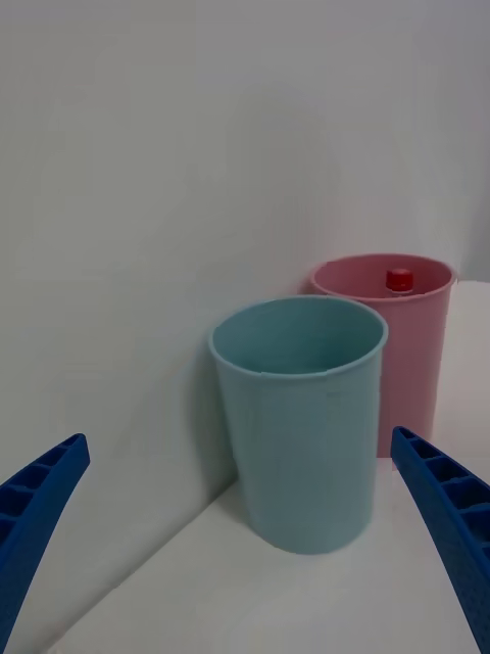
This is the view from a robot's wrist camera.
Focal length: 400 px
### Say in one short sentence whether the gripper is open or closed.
The gripper is open.

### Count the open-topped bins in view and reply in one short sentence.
There are two open-topped bins.

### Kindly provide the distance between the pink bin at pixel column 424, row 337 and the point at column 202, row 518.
About 325 mm

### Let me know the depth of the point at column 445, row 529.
About 105 mm

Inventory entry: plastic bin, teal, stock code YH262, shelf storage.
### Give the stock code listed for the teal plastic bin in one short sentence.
The stock code is YH262.

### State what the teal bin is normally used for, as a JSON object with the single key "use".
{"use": "holding rubbish or other small items"}

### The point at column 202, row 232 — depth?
About 391 mm

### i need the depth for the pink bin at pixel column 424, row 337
About 442 mm

